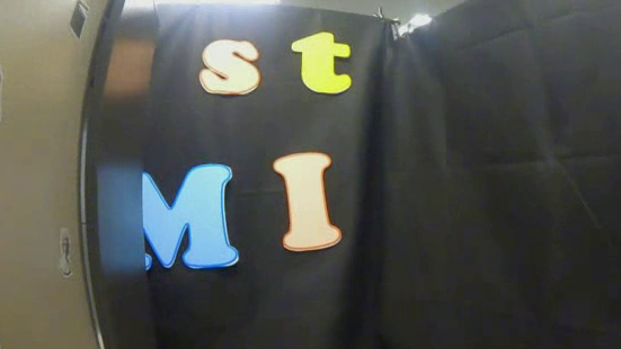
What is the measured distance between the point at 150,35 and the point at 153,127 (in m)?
0.422

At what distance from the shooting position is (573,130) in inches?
22.90

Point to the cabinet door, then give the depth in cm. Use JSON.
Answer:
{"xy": [16, 186], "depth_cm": 19.7}

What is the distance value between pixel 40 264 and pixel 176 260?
2.053 feet

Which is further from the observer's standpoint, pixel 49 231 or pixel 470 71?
pixel 470 71

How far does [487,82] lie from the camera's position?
2.673 ft

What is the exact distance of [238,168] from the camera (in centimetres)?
96.7

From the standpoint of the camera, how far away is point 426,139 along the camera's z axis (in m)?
0.989

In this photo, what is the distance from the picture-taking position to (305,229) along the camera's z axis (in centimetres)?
94.9

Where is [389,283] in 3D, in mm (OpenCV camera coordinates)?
(220, 338, 931)

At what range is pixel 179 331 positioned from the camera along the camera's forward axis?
2.459 feet

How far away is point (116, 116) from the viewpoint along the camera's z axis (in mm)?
415

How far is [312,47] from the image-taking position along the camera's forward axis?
1.221m

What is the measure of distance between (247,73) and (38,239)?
38.68 inches

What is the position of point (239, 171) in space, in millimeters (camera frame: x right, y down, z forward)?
(-193, -12, 963)

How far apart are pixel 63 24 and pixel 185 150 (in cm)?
71.3

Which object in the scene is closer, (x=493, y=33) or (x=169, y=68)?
(x=493, y=33)

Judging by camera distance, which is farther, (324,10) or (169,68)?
(324,10)
